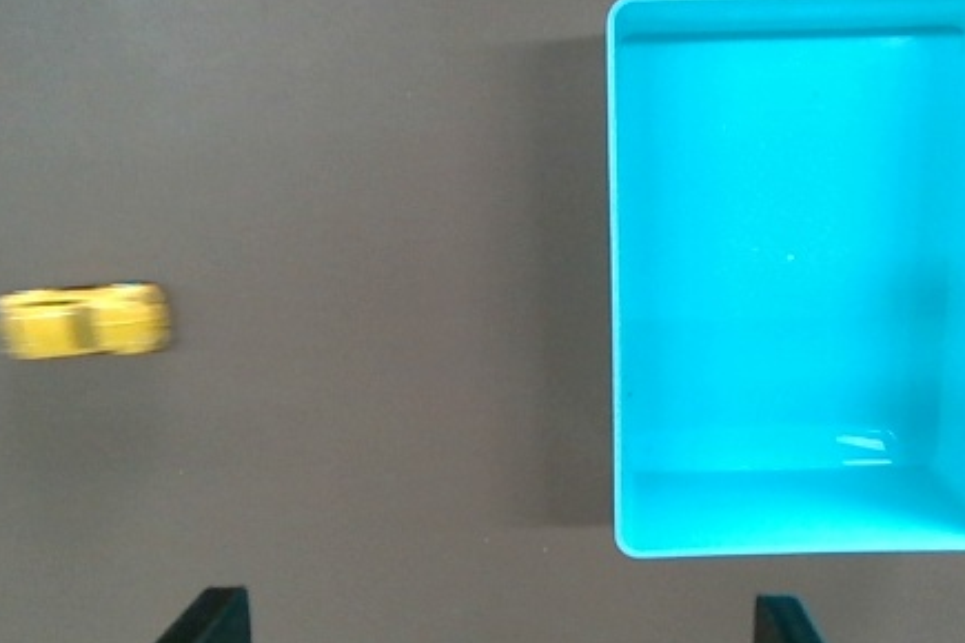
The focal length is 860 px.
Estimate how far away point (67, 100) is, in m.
0.55
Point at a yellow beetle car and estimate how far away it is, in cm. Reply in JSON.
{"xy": [120, 318], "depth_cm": 56.5}
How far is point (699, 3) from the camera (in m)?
0.44
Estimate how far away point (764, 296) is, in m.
0.57
